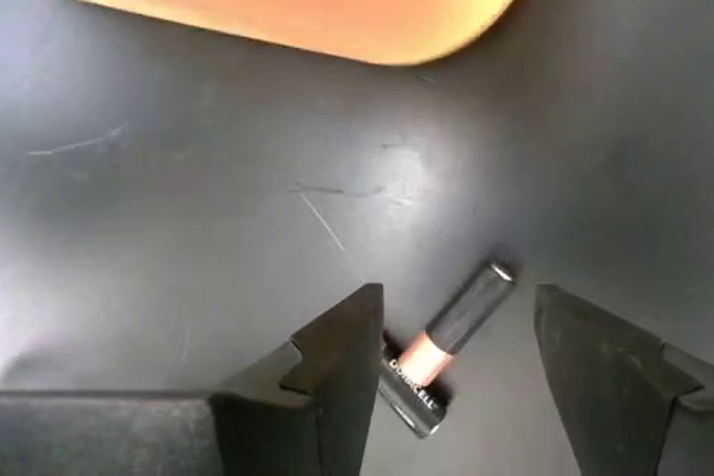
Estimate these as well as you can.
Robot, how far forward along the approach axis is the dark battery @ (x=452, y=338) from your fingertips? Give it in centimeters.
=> 3.7 cm
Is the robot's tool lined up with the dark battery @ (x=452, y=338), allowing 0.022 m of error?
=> no
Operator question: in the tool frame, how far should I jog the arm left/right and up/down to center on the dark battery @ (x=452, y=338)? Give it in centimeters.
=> right by 0.2 cm, down by 3.4 cm
